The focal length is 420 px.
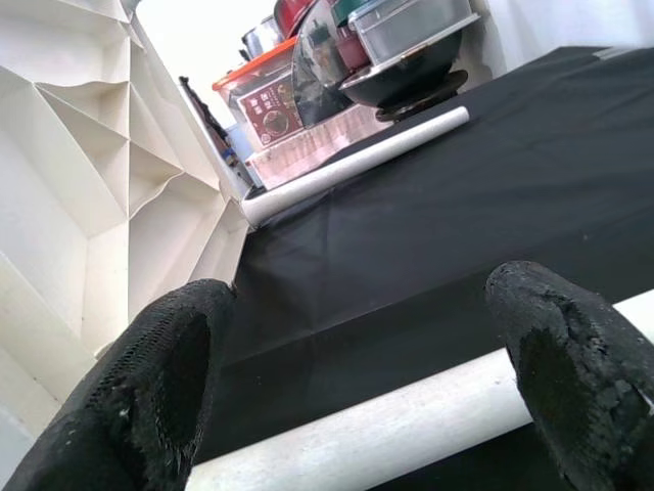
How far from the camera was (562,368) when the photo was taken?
0.070 meters

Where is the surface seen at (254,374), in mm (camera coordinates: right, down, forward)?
(-54, 100, 317)

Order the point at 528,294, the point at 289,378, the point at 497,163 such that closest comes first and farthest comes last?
the point at 528,294 < the point at 289,378 < the point at 497,163

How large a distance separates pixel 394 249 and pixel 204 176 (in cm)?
24.2

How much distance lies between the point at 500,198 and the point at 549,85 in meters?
0.315

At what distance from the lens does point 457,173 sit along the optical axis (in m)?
0.472

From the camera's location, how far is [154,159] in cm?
37.8

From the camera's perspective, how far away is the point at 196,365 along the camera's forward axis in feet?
0.251

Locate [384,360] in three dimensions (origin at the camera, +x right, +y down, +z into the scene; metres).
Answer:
(0.037, 0.075, 0.265)

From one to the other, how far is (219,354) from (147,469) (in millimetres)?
29

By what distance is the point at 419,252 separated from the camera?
359 mm

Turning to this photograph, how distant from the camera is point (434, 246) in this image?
357 mm

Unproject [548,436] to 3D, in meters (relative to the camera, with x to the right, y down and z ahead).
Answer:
(0.041, 0.036, 0.077)

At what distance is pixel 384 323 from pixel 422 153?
36.0 centimetres

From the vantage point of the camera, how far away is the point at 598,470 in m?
0.065

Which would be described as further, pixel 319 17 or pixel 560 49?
pixel 319 17

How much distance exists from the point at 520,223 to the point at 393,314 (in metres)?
0.125

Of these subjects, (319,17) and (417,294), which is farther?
(319,17)

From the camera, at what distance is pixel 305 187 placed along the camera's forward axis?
63.0 centimetres

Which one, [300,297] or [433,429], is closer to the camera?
[433,429]

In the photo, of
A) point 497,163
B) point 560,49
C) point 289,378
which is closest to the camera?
point 289,378

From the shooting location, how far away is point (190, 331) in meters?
0.075

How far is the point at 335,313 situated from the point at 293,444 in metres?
0.147
